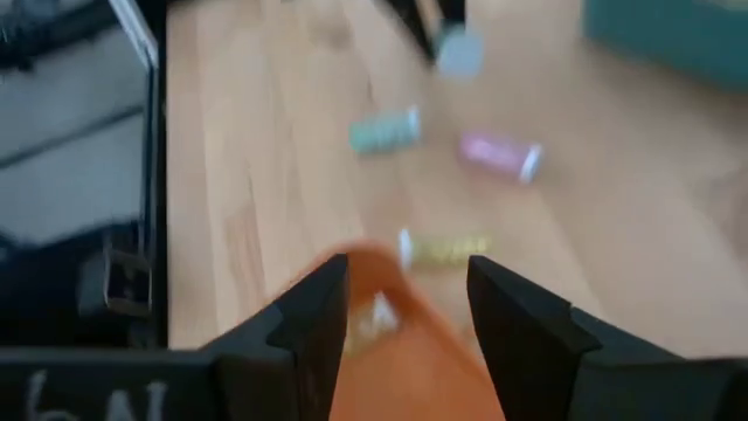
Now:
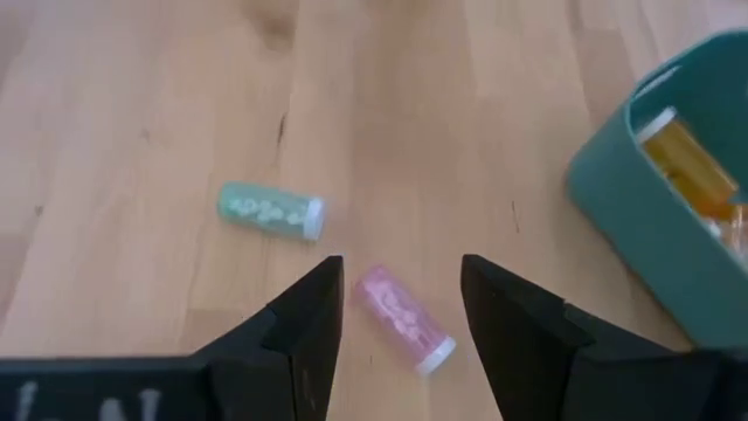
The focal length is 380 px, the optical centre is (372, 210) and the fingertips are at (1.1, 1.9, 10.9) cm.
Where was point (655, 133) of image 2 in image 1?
out of view
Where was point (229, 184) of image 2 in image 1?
[352, 124]
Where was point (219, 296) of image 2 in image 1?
[375, 205]
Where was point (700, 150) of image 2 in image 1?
out of view
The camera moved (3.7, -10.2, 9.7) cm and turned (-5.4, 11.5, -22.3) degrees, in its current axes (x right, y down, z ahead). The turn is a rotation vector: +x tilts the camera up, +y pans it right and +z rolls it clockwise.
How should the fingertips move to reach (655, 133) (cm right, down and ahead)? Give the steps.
Match in image 1: out of view, so can't triangulate
Depth ≈ 24.8 cm
Right of the camera ≈ 18.7 cm
Down from the camera ≈ -5.0 cm
From the fingertips = (right, down, depth) - fingertips = (18.7, -5.0, 24.8) - (1.1, 1.9, 10.9) = (17.6, -6.9, 13.9) cm
Between the fingers? no
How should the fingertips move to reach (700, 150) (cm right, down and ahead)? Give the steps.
Match in image 1: out of view, so can't triangulate
Depth ≈ 24.3 cm
Right of the camera ≈ 21.3 cm
Down from the camera ≈ -3.9 cm
From the fingertips = (right, down, depth) - fingertips = (21.3, -3.9, 24.3) - (1.1, 1.9, 10.9) = (20.2, -5.8, 13.4) cm
Between the fingers? no
